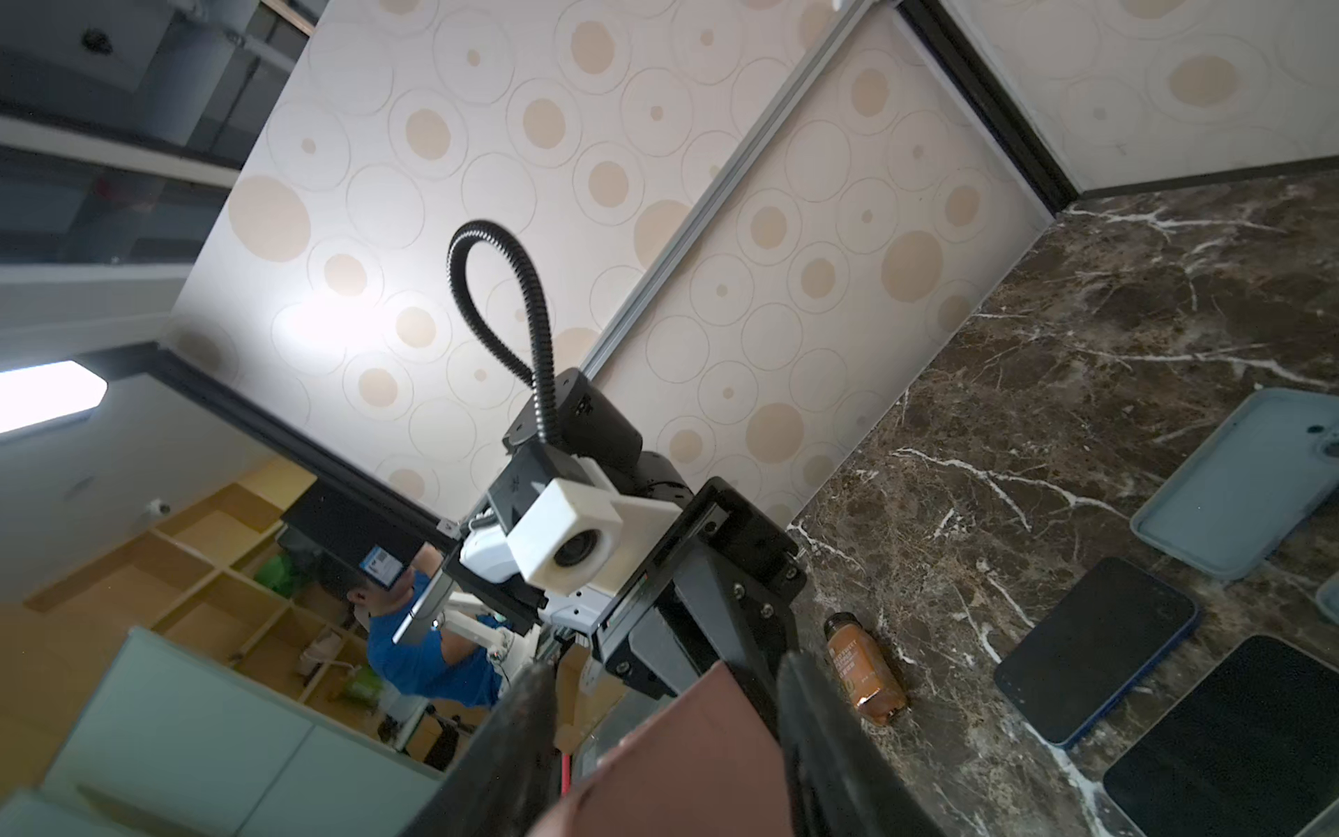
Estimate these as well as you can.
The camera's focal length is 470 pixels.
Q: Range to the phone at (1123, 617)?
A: 37.1 centimeters.
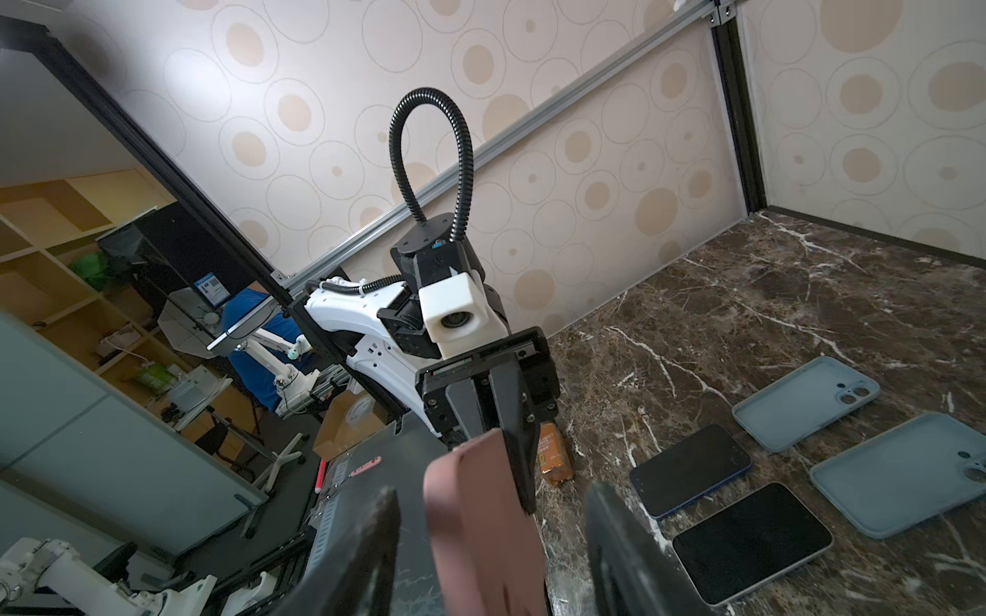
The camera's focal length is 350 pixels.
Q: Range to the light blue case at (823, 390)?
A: 45.6 centimeters.
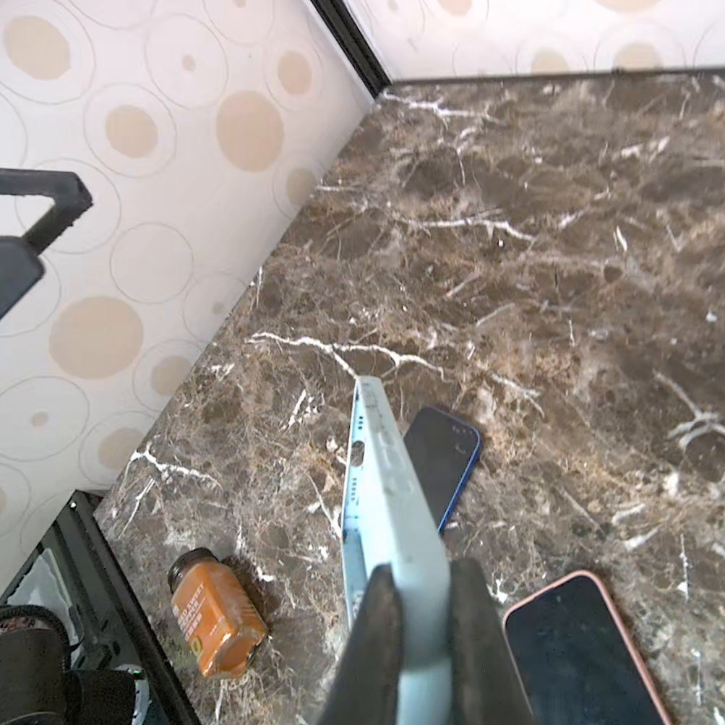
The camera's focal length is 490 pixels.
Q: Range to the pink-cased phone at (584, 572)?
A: 31.8 centimeters.
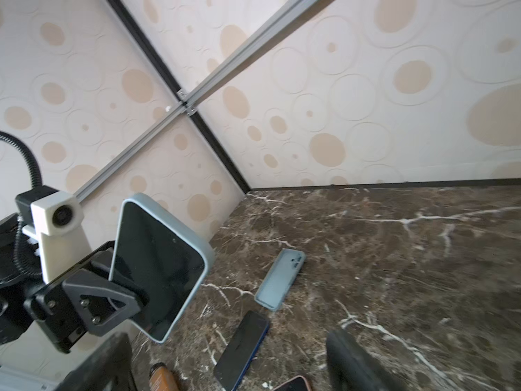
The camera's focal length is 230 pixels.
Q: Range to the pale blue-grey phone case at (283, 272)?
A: 57.3 centimeters.
